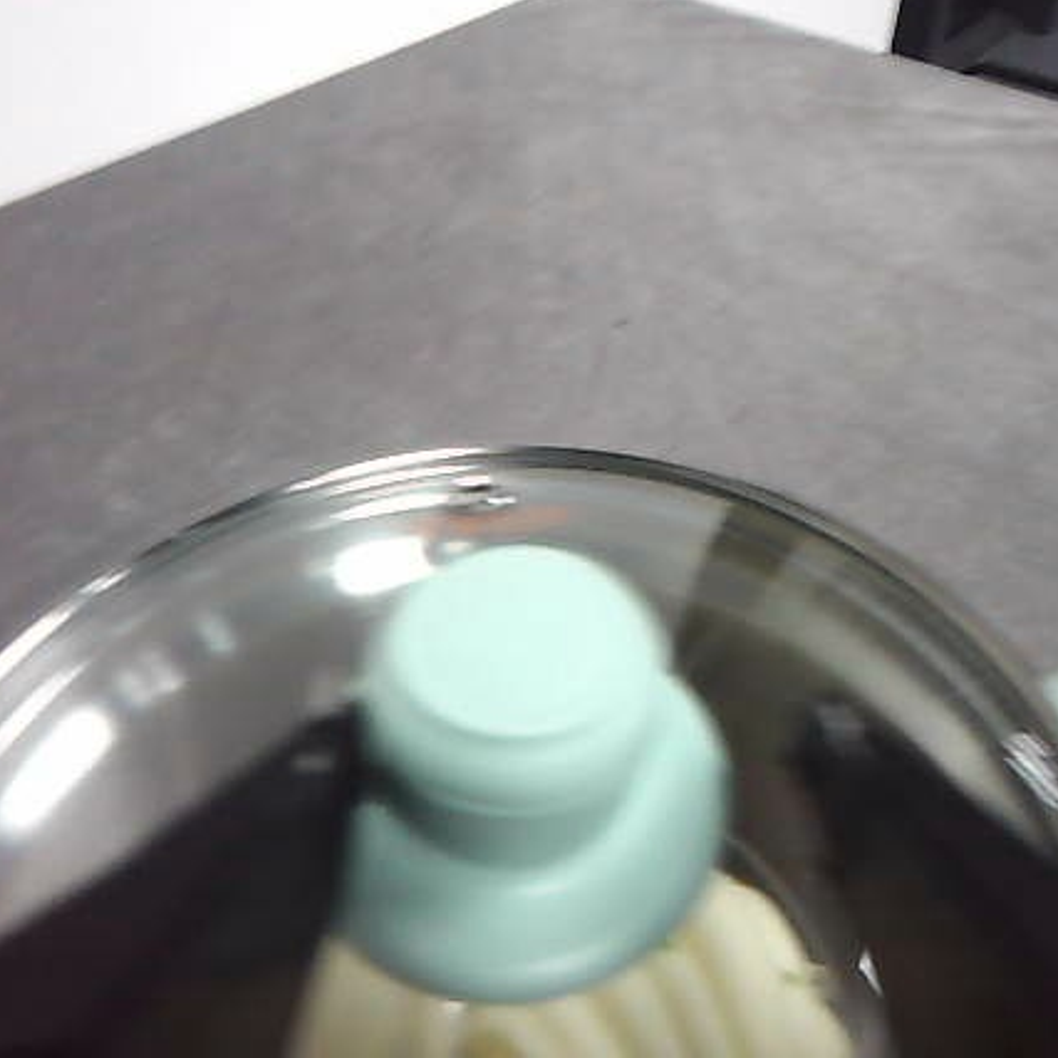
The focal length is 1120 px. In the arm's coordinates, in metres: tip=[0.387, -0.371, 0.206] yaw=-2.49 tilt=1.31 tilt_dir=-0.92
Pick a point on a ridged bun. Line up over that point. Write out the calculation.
Ridged bun: at (593, 1017)
Going straight down, the gripper lands at: (594, 735)
Error right in the image ≈ -0.001 m
Error up in the image ≈ -0.007 m
Image right, in the arm's axes = (cos(yaw), sin(yaw)) = (cos(-2.49), sin(-2.49)) = (-0.795, -0.606)
Image up, in the arm's axes = (-sin(yaw), cos(yaw)) = (0.606, -0.795)
Move = error right × image right + error up × image up = -0.001 × (-0.795, -0.606) + (-0.007) × (0.606, -0.795) = (-0.003, 0.006) m
Goal = tip + move = (0.387, -0.371) + (-0.003, 0.006) = (0.384, -0.365) m
Distance to move = √((-0.003)² + 0.006²) = 0.007 m
Lined up before the move (within 0.02 m)? 0.007 < 0.02, so yes
